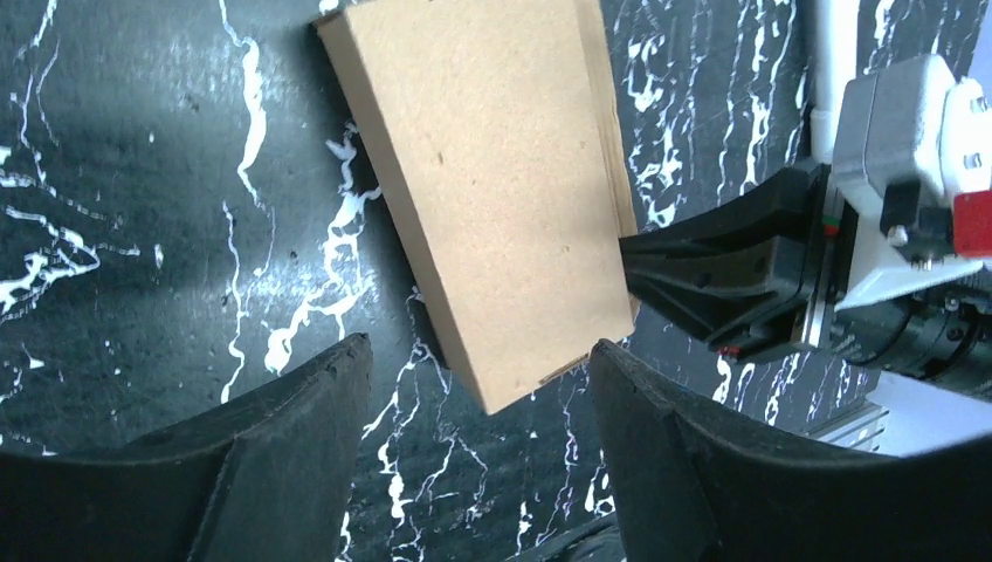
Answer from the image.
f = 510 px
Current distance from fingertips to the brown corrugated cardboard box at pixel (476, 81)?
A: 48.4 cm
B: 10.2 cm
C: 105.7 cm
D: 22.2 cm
B
